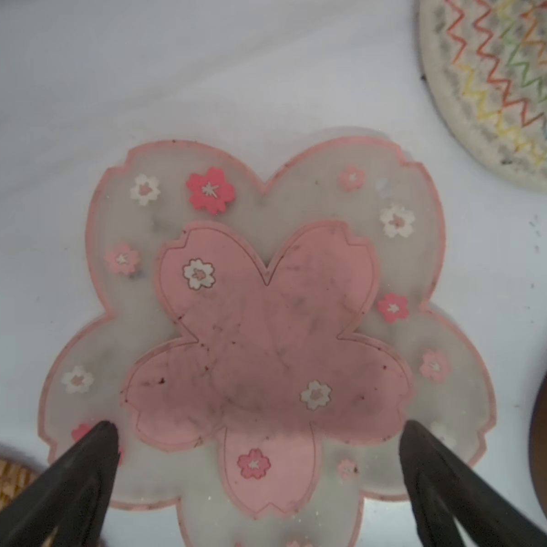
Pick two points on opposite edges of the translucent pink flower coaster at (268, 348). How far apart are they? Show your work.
Real span ≈ 14.8 cm
Opposite edges: (65, 348), (466, 339)
Span in pixels = √((466 - 65)² + (348 - 339)²) = 401 px
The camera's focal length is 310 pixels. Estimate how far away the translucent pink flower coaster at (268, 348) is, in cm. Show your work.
Distance = focal length · real span / span in pixels = 310 · 14.8 / 401 = 11.4 cm
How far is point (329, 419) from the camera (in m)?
0.12
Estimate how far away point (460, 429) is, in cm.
11.7
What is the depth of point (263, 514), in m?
0.12
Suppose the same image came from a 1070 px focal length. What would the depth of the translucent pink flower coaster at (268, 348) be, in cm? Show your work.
Distance = focal length · real span / span in pixels = 1070 · 14.8 / 401 = 39.5 cm
